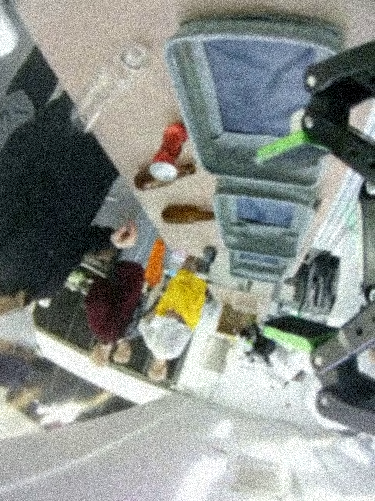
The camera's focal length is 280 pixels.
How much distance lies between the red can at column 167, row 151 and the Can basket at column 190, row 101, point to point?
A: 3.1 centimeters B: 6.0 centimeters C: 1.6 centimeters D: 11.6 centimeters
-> D: 11.6 centimeters
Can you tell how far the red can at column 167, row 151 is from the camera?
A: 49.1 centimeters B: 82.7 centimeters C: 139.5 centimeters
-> A: 49.1 centimeters
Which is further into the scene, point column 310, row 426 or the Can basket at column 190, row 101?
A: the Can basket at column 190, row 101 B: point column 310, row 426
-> B: point column 310, row 426
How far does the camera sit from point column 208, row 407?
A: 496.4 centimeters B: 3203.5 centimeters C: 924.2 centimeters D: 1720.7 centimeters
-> A: 496.4 centimeters
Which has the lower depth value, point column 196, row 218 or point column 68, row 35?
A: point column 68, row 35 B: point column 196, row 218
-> A: point column 68, row 35
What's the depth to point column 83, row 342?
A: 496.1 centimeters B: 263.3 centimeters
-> A: 496.1 centimeters
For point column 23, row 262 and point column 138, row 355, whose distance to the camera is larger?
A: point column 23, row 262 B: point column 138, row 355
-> B: point column 138, row 355
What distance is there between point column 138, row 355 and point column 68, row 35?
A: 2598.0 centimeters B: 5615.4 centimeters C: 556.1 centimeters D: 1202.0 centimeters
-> C: 556.1 centimeters
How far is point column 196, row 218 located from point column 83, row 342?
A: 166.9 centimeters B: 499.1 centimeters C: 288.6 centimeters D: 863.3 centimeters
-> B: 499.1 centimeters
